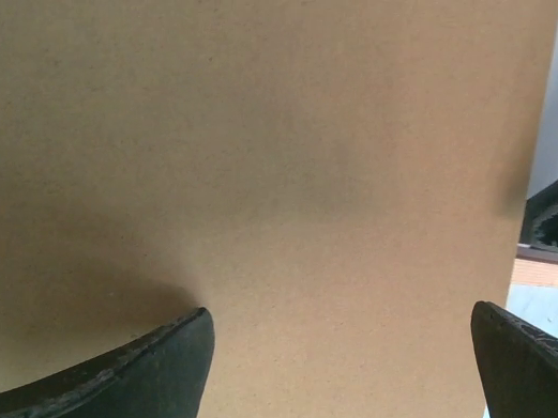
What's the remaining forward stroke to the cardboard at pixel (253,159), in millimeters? 41 millimeters forward.
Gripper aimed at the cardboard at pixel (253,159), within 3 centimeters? Nope
